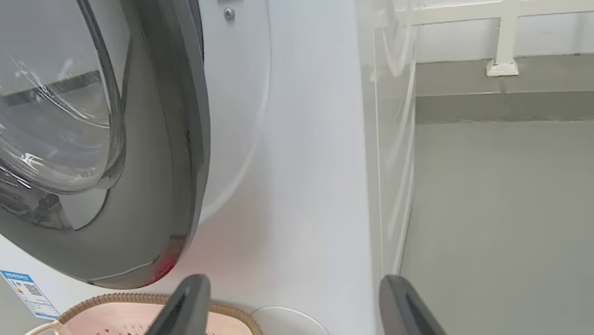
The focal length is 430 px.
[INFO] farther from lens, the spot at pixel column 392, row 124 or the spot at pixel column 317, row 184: spot at pixel column 392, row 124
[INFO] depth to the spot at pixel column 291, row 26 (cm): 34
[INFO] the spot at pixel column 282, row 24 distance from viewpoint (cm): 34
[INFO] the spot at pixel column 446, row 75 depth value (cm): 127
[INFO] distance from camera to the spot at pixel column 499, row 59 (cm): 121
